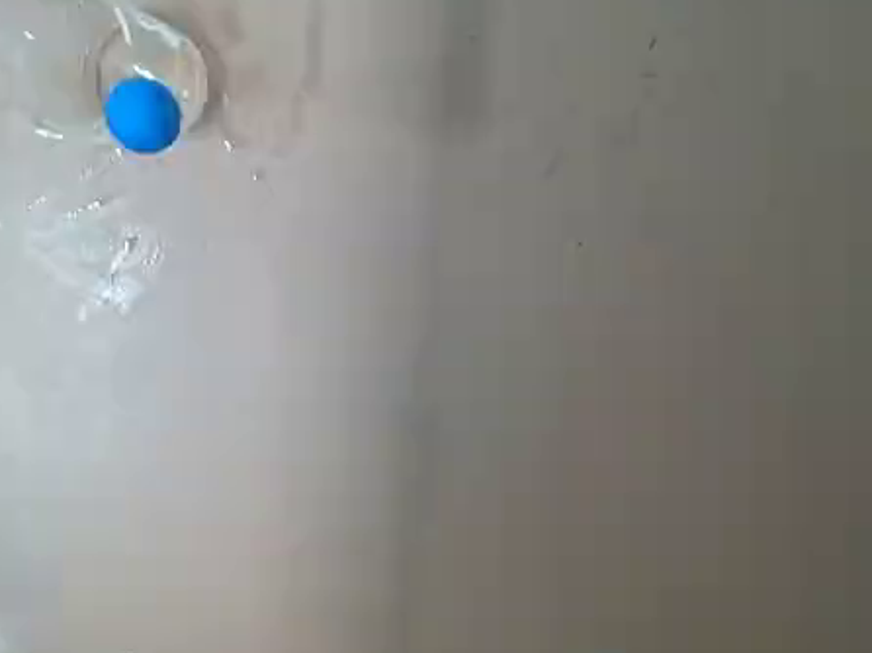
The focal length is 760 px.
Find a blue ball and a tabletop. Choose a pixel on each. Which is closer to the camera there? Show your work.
Blue ball: pixel (143, 116), depth ≈ 34.8 cm
Tabletop: pixel (562, 419), depth ≈ 56.6 cm
Depths: 34.8 < 56.6
Closer to the camera: blue ball
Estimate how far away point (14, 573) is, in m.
0.656
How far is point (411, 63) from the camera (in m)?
0.517
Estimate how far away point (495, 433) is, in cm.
57.4
